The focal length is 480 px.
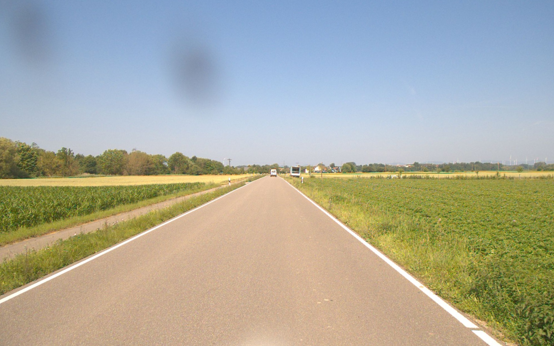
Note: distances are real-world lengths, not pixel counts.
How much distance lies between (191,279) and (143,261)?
6.52 feet

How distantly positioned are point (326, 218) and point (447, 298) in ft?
32.6

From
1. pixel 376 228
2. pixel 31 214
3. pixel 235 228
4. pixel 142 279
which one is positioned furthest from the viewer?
pixel 31 214

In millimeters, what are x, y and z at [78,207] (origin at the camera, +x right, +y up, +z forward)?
(-9280, -1539, 22687)

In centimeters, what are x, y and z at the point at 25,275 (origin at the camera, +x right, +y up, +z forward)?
(-386, -150, 747)

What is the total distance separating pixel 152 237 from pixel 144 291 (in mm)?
5808

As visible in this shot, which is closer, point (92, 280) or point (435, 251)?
point (92, 280)

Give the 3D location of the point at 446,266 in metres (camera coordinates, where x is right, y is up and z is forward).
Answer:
(2.54, -1.34, 7.24)

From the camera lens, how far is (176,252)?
9.60 meters

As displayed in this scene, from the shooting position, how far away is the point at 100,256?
9.63 meters

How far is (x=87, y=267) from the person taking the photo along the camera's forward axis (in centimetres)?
846

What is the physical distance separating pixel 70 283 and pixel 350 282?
4095 mm

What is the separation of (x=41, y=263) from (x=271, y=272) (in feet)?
13.4

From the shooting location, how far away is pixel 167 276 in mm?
7331

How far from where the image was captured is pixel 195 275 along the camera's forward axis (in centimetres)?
724

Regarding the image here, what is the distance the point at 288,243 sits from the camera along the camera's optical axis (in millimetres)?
10378

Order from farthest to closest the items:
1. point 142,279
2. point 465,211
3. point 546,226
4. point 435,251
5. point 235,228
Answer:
point 465,211 → point 546,226 → point 235,228 → point 435,251 → point 142,279

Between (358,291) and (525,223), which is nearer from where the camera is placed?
(358,291)

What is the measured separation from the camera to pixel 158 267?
808cm

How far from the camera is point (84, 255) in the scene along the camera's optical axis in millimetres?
9666

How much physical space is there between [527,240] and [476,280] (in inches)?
259

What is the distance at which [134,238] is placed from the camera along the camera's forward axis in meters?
12.2

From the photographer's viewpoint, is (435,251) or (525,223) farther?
(525,223)
